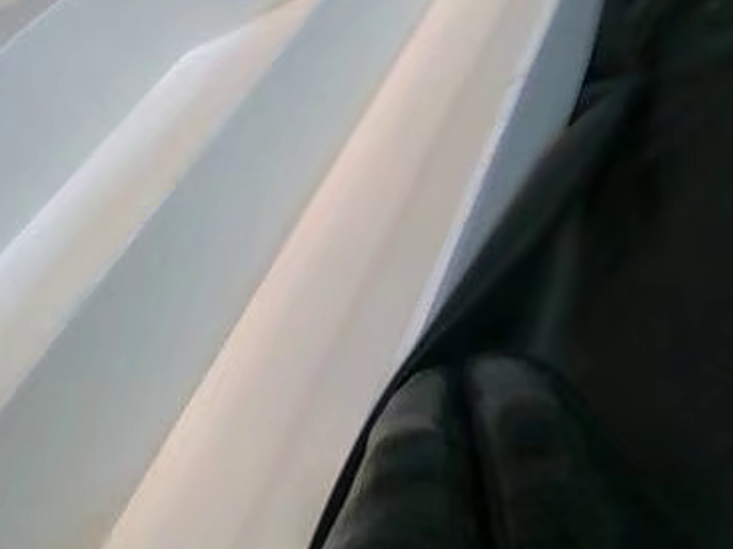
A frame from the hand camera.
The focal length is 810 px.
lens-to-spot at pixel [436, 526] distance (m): 0.063
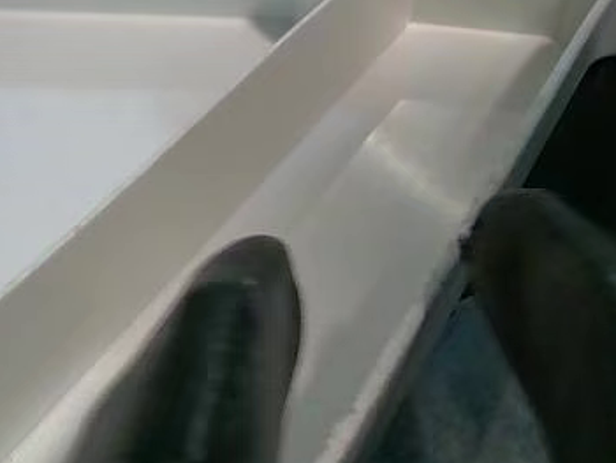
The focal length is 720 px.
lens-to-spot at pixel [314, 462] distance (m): 0.098
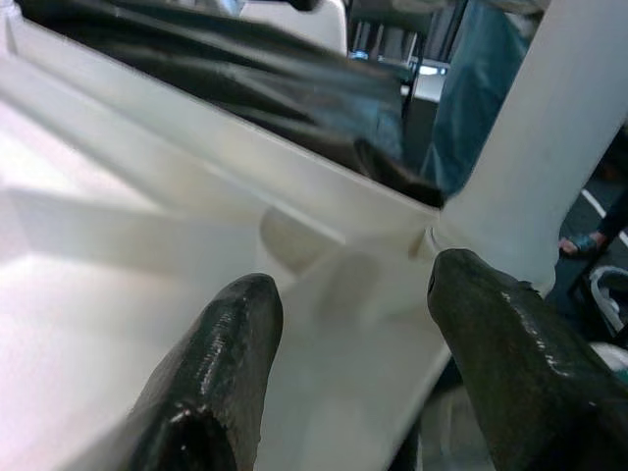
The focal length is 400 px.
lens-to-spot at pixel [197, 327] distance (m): 0.072
